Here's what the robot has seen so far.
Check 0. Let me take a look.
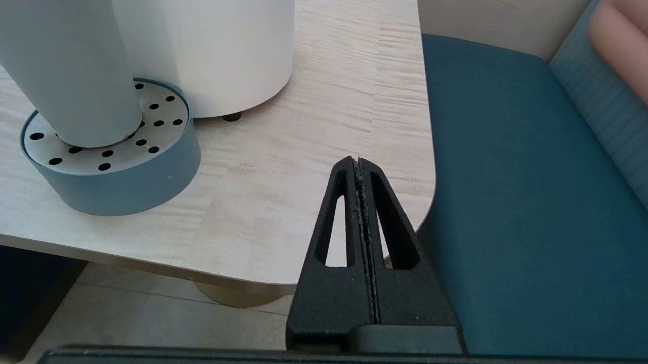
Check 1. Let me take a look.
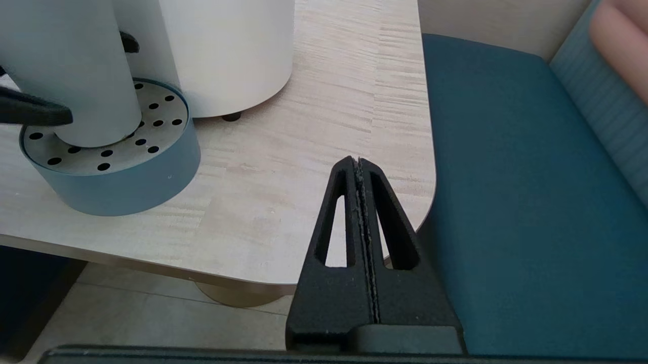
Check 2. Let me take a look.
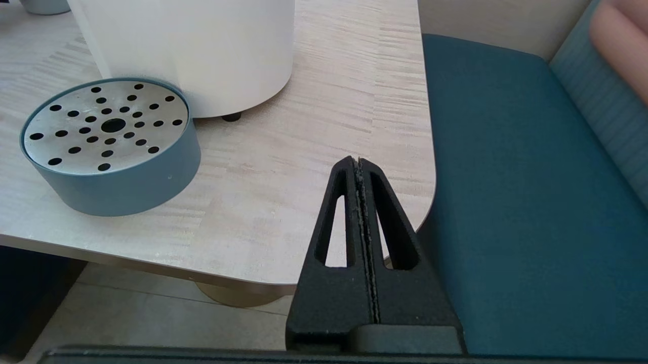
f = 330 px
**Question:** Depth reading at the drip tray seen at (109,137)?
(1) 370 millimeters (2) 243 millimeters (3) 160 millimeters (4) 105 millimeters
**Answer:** 2

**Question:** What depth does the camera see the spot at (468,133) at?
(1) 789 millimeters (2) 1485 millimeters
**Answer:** 1

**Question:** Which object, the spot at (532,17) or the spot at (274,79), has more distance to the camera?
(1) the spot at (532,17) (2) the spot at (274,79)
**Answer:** 1

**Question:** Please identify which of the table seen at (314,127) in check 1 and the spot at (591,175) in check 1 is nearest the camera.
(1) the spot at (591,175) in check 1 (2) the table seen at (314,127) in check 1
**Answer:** 2

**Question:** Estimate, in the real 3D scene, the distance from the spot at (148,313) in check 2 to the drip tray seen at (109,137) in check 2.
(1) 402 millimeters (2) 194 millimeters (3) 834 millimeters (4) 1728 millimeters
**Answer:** 3

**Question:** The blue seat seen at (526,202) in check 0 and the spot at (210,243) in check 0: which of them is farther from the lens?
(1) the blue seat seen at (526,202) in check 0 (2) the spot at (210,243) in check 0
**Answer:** 1

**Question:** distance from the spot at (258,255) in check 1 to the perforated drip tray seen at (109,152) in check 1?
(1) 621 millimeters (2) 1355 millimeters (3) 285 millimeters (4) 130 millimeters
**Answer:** 4

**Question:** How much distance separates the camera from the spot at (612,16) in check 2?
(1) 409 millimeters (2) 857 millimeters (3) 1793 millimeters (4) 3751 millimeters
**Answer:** 2

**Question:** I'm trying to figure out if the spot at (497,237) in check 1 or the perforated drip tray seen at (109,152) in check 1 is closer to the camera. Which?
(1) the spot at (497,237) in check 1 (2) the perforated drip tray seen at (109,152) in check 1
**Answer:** 2

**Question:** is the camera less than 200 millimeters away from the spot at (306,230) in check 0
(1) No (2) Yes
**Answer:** 1

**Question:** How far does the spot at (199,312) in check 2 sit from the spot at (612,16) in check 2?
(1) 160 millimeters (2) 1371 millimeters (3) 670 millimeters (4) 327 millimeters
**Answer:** 2

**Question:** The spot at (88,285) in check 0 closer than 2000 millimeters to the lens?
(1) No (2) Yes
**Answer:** 2

